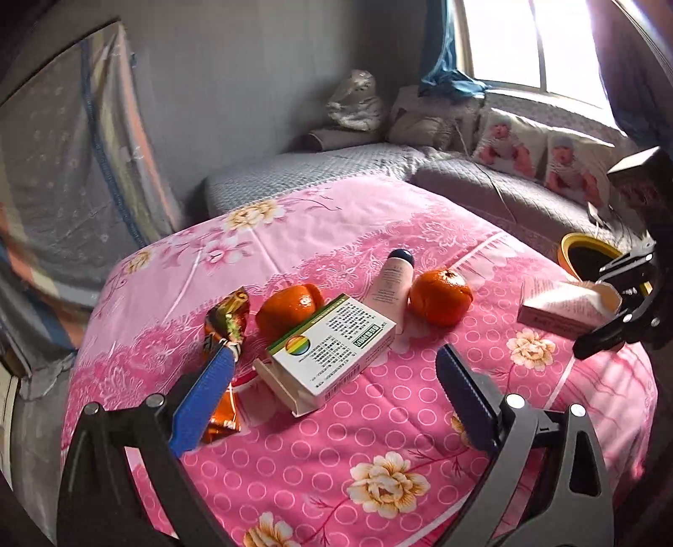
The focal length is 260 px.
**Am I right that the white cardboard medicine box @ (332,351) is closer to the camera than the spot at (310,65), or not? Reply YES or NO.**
YES

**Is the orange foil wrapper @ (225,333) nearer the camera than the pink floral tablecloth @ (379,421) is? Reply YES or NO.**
NO

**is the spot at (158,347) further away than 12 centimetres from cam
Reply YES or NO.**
YES

